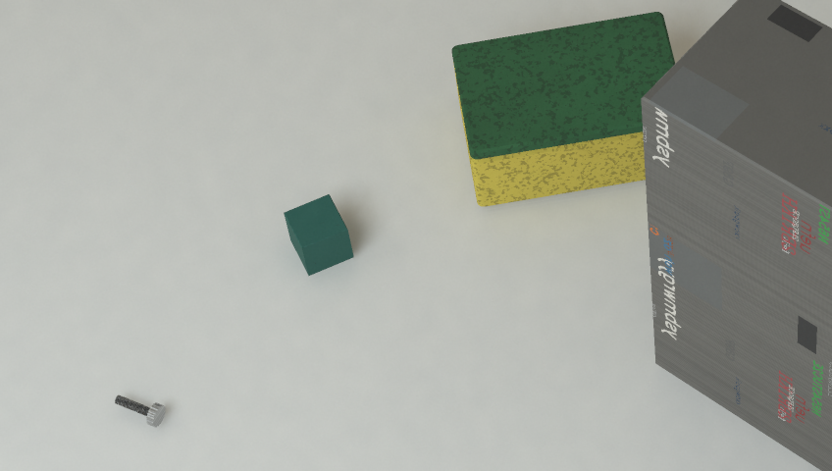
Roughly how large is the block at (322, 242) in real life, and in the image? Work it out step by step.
Actual size ≈ 2.9 cm
Endpoints: (306, 203), (332, 265)
Size in the image = √((332 − 306)² + (265 − 203)²) = 67 px
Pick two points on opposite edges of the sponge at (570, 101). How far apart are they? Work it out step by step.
Actual size ≈ 7.0 cm
Endpoints: (558, 29), (585, 189)
Size in the image = √((585 − 558)² + (189 − 29)²) = 162 px
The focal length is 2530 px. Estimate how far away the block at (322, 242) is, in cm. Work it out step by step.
Distance = focal length × actual size / size in the image = 2530 × 2.9 / 67 = 109.5 cm
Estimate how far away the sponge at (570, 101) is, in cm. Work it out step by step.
Distance = focal length × actual size / size in the image = 2530 × 7.0 / 162 = 109.3 cm
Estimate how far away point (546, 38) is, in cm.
108.5
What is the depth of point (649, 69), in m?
1.070
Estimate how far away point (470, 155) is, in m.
1.059
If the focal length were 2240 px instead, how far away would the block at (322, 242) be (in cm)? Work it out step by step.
Distance = focal length × actual size / size in the image = 2240 × 2.9 / 67 = 97.0 cm
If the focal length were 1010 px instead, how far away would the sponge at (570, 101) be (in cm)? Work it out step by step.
Distance = focal length × actual size / size in the image = 1010 × 7.0 / 162 = 43.6 cm
